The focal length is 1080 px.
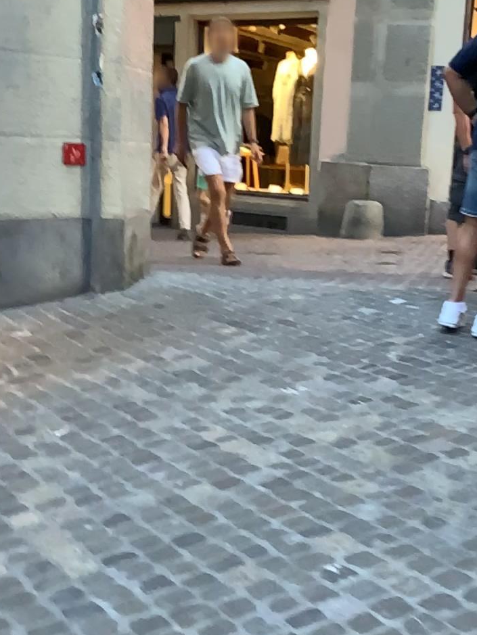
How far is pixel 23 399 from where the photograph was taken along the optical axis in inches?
183

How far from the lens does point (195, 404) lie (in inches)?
173

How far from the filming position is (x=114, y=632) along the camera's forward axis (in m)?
2.55

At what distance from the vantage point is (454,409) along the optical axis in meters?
4.06

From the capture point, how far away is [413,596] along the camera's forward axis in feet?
8.57

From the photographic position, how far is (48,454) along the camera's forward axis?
3915 millimetres

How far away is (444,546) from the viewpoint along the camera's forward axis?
2.89 meters

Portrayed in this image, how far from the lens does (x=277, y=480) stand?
11.4 feet
